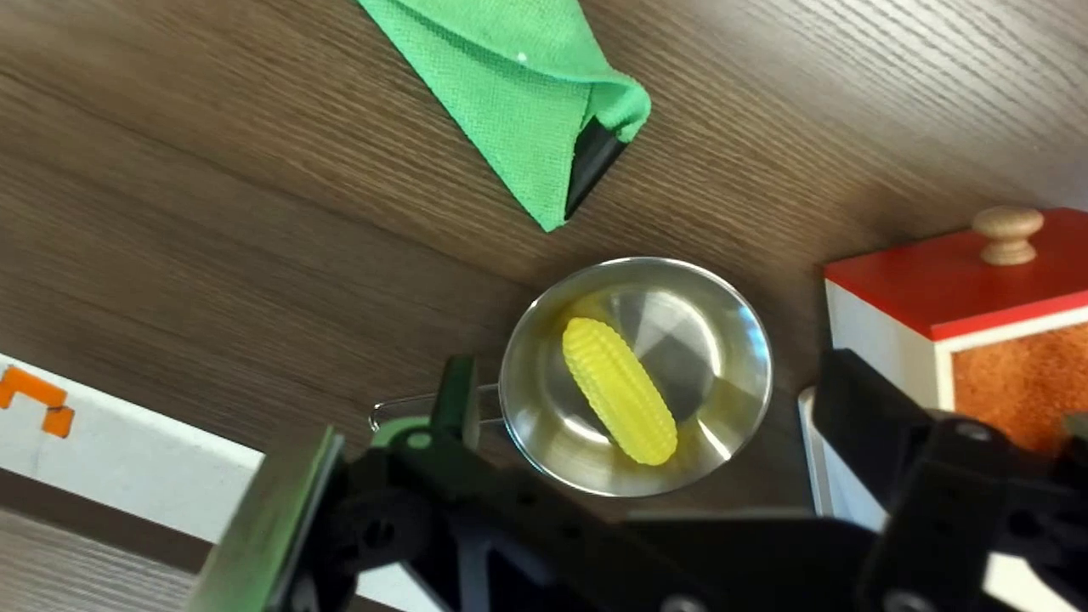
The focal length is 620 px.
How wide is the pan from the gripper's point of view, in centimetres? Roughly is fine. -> 14cm
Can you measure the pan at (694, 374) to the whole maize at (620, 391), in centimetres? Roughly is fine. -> 5cm
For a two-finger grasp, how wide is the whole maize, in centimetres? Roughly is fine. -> 4cm
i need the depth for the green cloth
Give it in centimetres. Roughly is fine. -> 28cm
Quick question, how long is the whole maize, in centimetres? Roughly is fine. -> 10cm
